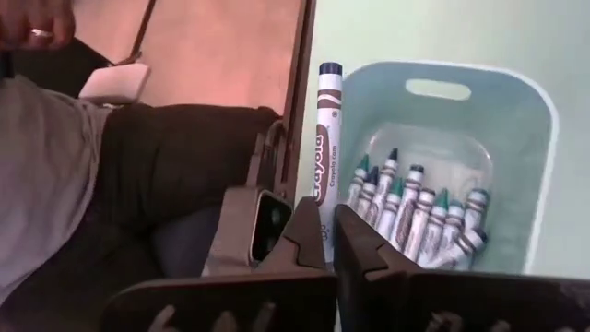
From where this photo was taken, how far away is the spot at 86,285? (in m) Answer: 0.341 meters
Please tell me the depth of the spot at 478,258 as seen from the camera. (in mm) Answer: 158 millimeters
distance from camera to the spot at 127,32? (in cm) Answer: 166.2 centimeters
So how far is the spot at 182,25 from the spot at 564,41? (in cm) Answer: 167.3 centimeters
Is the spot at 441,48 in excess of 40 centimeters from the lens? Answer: no
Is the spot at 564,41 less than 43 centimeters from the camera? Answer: yes
